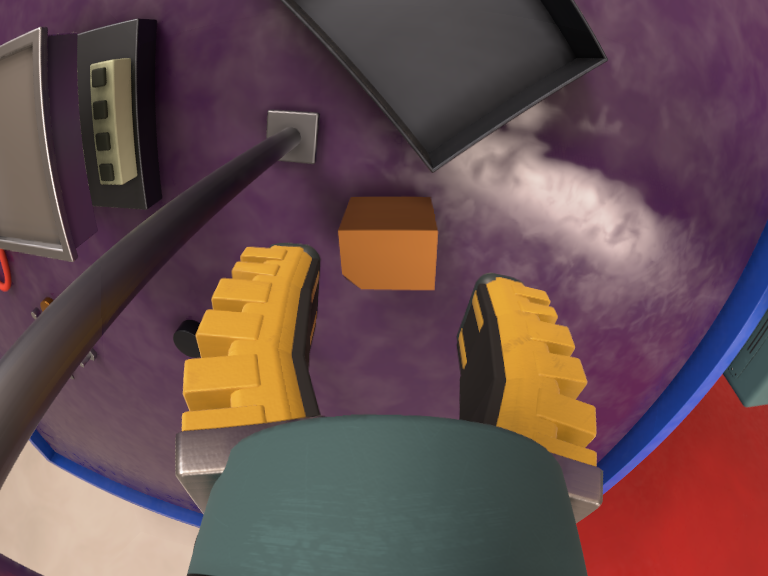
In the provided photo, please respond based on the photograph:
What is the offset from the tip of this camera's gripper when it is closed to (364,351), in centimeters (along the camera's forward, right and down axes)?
(29.4, -2.6, 6.5)

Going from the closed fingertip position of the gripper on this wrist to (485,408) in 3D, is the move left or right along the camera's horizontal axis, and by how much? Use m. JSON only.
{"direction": "right", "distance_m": 0.019}

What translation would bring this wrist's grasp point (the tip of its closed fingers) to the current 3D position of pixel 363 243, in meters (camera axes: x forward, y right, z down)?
(0.137, -0.018, -0.041)

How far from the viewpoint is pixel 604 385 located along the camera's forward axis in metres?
0.439

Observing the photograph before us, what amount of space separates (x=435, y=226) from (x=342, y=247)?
0.225 ft

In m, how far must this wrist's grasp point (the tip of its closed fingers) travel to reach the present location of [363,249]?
0.146

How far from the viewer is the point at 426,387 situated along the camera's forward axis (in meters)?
0.444

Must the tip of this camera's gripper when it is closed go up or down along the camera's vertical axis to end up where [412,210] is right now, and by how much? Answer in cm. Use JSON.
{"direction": "up", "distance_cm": 7.0}

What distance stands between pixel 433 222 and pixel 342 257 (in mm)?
71

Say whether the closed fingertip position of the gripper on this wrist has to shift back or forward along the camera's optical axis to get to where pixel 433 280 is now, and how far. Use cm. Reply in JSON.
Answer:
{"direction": "forward", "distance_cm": 15.2}

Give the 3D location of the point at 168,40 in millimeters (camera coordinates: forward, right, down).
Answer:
(224, -189, -217)

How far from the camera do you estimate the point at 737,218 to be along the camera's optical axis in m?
0.280

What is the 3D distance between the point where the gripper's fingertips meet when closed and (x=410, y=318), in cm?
26.6

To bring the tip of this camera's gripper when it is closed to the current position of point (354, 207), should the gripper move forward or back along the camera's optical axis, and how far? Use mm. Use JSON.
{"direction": "forward", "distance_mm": 169}

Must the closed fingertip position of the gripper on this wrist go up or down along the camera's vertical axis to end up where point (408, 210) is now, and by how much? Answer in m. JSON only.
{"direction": "up", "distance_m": 0.070}

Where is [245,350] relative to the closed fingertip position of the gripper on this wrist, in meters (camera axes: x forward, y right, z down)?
(-0.046, -0.033, 0.004)

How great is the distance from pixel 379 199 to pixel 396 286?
80 mm

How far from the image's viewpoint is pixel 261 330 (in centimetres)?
7.8

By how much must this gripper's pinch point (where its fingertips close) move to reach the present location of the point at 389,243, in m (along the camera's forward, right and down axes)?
(0.137, 0.001, -0.040)

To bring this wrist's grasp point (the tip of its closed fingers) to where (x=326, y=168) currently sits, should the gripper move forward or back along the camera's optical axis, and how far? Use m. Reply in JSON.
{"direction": "forward", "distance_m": 0.176}
